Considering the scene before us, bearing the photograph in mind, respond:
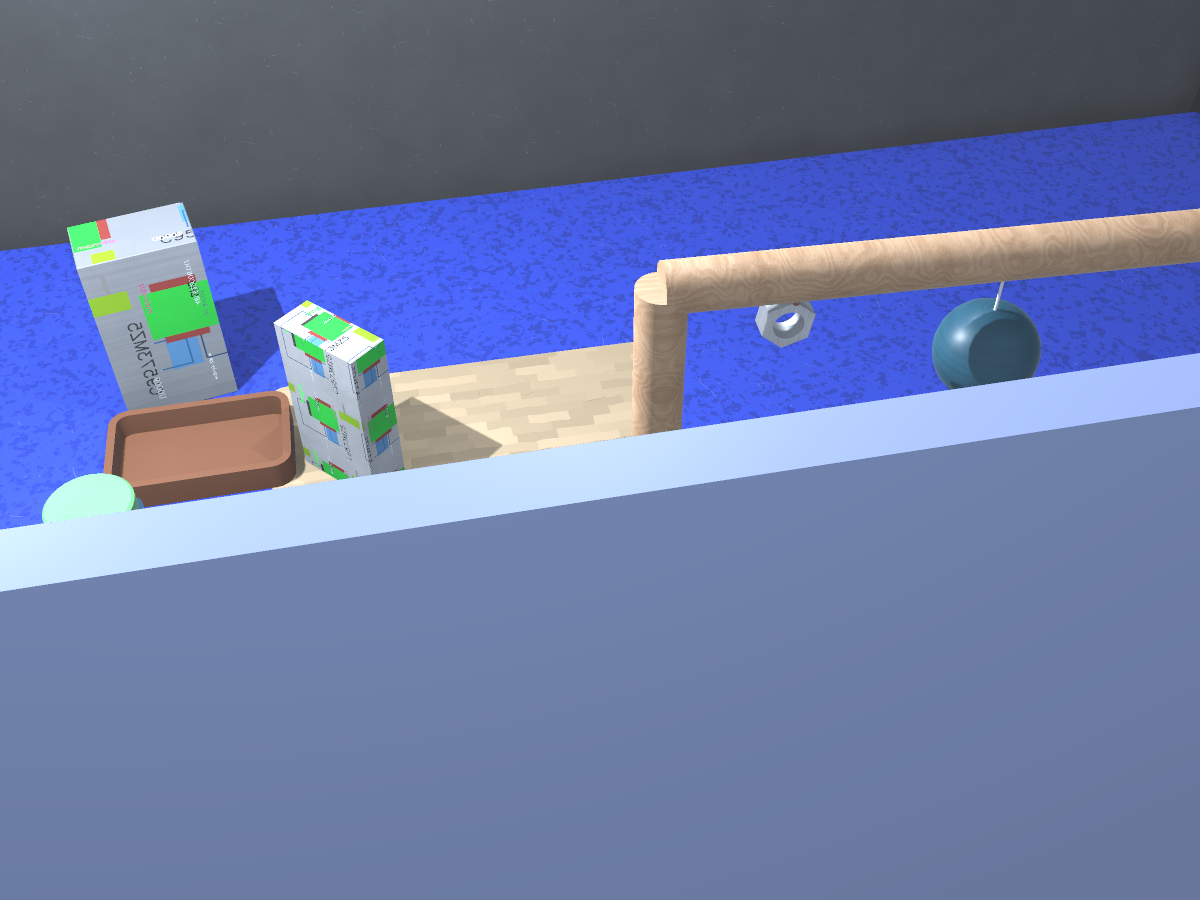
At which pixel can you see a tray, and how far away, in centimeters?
(203, 447), 112.3 centimeters

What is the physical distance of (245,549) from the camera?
0.292 metres

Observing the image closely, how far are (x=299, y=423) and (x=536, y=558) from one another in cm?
80.5

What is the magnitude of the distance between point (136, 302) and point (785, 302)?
0.677 meters

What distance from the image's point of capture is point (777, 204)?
1409 mm

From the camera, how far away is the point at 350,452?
105.1 centimetres

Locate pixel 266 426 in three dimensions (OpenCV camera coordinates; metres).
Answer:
(-0.306, -0.022, 1.142)

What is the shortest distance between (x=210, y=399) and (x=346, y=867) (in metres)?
0.809

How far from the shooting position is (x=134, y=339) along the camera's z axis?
1101 millimetres

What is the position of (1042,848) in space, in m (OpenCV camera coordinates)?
(0.176, 0.159, 0.496)

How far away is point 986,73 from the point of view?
4.828 ft

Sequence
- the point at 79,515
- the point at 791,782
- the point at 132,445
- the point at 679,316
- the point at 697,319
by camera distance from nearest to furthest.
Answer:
1. the point at 791,782
2. the point at 679,316
3. the point at 79,515
4. the point at 132,445
5. the point at 697,319

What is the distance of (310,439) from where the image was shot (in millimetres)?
1083

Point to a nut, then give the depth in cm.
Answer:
(788,328), 65.3 cm

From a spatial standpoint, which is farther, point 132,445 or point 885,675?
point 132,445

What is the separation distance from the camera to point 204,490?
107.5cm

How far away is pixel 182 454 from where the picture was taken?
1116mm

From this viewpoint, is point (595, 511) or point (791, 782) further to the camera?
point (791, 782)

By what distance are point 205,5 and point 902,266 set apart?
0.891m
